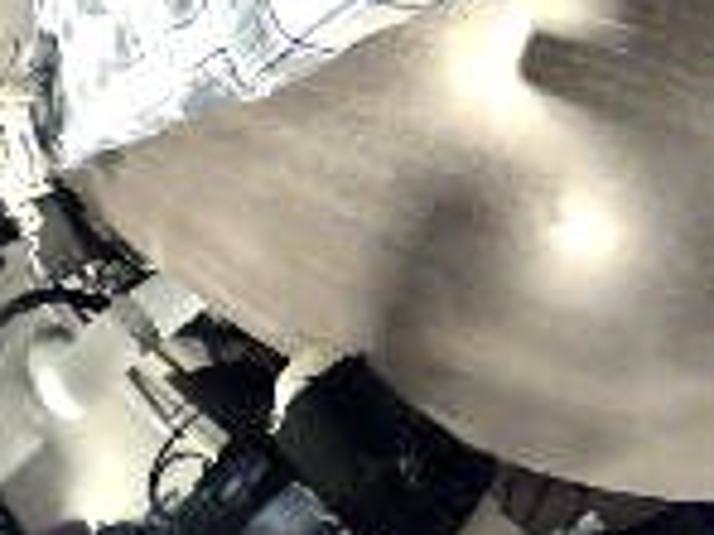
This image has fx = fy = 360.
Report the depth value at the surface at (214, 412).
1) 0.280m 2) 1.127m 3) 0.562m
3)
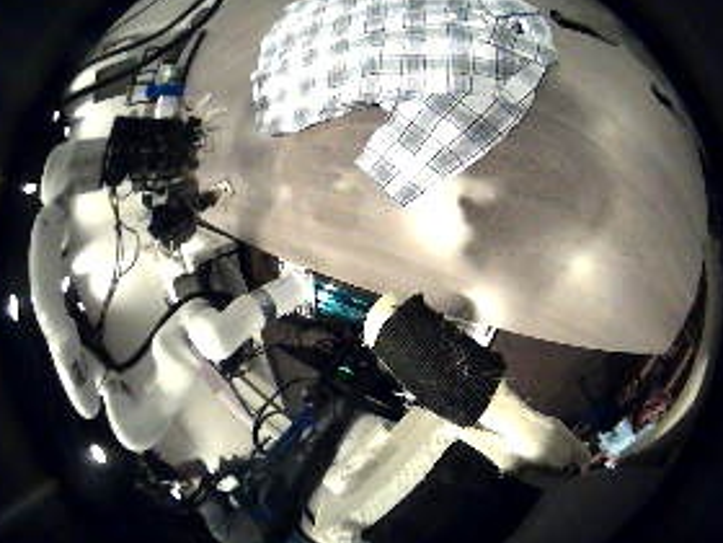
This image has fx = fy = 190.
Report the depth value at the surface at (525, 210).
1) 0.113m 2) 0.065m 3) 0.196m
3)
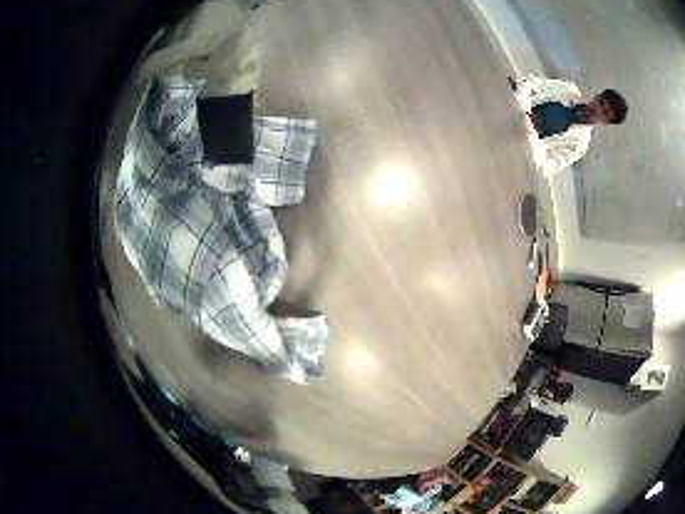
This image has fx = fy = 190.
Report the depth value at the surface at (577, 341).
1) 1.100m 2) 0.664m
2)
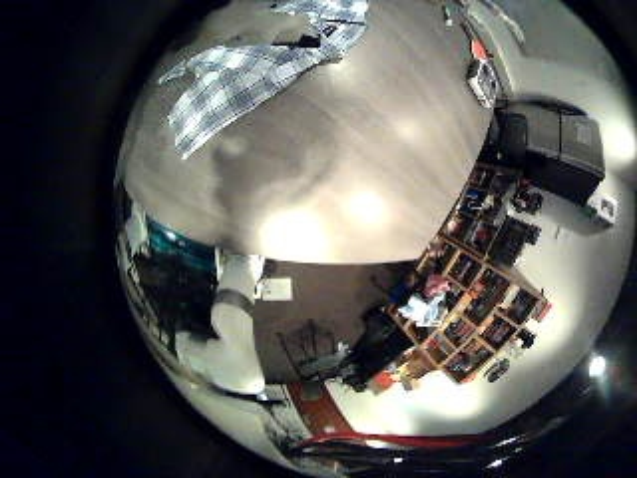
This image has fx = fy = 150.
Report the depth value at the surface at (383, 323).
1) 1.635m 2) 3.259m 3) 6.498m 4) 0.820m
1)
